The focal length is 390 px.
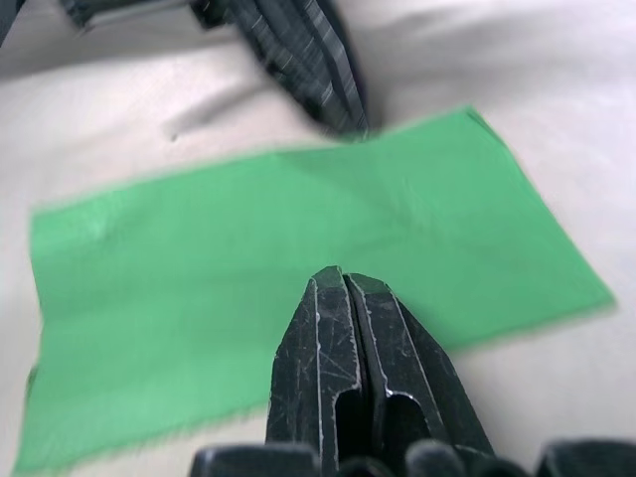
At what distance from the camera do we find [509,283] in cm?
10.4

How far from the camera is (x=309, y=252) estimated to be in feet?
0.38

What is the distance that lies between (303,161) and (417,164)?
0.04m

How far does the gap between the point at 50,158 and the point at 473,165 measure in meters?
0.16

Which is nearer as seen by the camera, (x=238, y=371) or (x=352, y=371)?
(x=352, y=371)

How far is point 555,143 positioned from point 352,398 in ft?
0.37

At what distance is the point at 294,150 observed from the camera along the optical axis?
136 millimetres

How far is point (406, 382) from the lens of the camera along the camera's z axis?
6.1cm

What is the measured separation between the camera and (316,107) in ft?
0.40

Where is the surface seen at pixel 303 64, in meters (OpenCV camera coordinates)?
(-0.005, -0.053, 0.121)

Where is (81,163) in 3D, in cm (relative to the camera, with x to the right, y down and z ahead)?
(-9.0, -2.7, 14.6)

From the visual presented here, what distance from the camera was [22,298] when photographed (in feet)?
0.40

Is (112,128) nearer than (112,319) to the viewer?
No

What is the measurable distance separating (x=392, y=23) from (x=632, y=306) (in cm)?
14.5

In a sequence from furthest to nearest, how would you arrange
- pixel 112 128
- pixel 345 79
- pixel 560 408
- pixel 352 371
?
pixel 112 128 → pixel 345 79 → pixel 560 408 → pixel 352 371

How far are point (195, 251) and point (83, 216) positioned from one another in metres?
0.05

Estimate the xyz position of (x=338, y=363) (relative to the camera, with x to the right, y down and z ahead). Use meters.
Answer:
(0.003, 0.021, 0.063)

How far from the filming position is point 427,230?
115 mm

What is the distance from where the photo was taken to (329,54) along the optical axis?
0.12m

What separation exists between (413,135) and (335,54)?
3.7cm

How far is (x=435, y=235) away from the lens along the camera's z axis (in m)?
0.11

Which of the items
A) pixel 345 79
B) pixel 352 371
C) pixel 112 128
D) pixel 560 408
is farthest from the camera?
pixel 112 128
